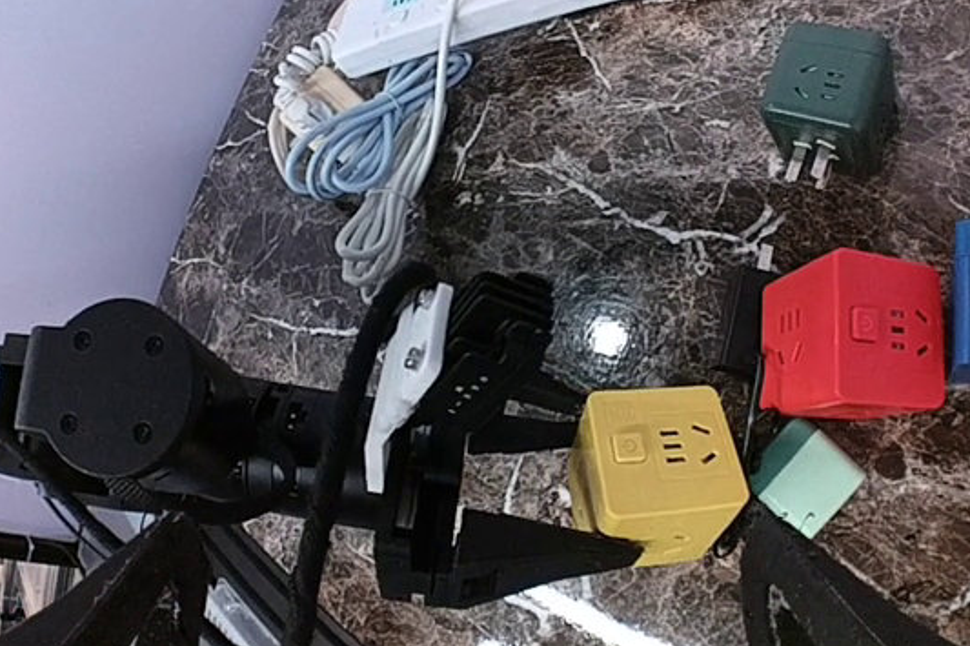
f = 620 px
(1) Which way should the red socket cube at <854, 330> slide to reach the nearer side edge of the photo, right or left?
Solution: right
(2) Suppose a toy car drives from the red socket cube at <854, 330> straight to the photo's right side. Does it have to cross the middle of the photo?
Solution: no
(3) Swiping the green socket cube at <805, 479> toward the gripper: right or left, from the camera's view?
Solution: left
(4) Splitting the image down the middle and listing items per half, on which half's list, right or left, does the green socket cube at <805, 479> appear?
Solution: right
